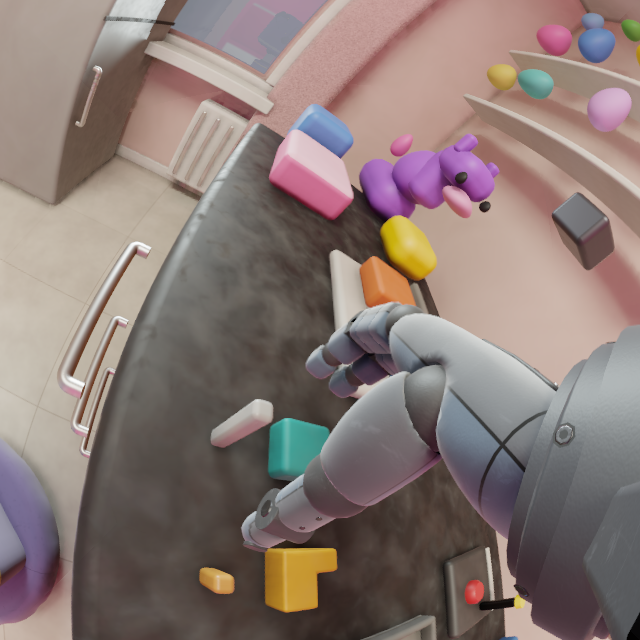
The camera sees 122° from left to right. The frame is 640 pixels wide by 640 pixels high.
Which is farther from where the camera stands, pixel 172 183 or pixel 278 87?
pixel 172 183

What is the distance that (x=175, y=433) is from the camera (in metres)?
0.198

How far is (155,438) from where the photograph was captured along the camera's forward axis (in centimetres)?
18.5

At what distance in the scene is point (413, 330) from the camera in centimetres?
9.3

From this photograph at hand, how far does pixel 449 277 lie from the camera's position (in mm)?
1141

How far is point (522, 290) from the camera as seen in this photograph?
0.842 meters

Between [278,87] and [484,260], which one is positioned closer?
[484,260]

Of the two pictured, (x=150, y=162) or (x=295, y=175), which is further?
(x=150, y=162)

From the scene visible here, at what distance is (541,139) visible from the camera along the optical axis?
68.1 cm

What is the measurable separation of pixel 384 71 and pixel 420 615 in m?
1.950

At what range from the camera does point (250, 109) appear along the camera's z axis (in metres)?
1.358

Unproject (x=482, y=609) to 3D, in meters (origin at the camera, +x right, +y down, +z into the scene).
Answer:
(0.218, 0.389, 0.226)

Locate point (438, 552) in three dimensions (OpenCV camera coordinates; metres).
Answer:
(0.150, 0.295, 0.281)

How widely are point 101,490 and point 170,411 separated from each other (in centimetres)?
8.3

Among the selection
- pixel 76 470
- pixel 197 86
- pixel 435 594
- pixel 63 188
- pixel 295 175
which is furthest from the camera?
pixel 197 86

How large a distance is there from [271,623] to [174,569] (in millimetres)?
88

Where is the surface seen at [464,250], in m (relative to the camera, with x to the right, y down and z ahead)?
(0.595, -0.286, 1.121)

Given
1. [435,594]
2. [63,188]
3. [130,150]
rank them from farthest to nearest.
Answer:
[130,150] → [63,188] → [435,594]

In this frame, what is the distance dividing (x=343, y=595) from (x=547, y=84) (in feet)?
4.759

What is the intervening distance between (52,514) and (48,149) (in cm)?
136.7

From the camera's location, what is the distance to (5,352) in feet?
2.025

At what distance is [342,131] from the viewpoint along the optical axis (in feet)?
2.060

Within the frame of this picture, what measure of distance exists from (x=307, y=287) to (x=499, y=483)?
1.248 feet
